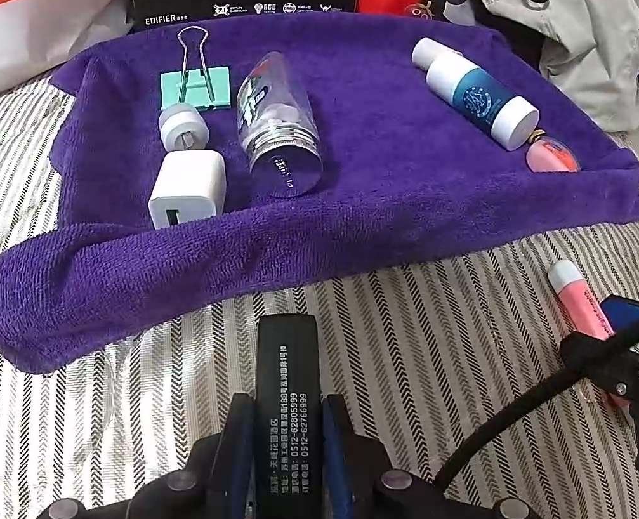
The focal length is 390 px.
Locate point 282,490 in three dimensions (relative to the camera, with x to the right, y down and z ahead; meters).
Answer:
(-0.010, 0.066, 0.098)

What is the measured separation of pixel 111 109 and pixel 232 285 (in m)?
0.134

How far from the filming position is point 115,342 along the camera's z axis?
128 millimetres

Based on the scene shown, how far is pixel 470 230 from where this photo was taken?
0.524 feet

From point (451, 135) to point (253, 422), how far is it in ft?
0.665

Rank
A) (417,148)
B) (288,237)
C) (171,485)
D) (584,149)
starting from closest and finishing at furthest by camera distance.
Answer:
(171,485)
(288,237)
(417,148)
(584,149)

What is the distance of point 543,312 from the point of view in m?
0.160

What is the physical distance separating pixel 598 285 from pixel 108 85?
305 mm

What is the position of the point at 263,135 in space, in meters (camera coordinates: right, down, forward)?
(-0.023, -0.053, 0.159)

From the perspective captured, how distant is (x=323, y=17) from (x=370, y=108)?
10.2cm

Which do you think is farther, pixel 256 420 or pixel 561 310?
pixel 561 310

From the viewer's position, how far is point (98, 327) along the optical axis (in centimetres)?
11.5

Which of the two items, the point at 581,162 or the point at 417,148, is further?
the point at 581,162

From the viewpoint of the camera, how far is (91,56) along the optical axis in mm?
198

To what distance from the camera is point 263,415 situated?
0.361 feet

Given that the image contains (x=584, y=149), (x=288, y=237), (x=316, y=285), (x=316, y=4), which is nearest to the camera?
(x=288, y=237)

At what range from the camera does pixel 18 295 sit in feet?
0.306

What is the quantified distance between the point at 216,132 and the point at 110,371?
136mm

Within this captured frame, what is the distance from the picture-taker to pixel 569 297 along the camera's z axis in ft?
0.523

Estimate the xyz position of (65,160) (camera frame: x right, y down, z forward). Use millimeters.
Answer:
(-107, -46, 137)

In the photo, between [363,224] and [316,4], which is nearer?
[363,224]

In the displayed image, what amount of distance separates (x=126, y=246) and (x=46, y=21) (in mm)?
268

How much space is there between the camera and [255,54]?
0.838 ft
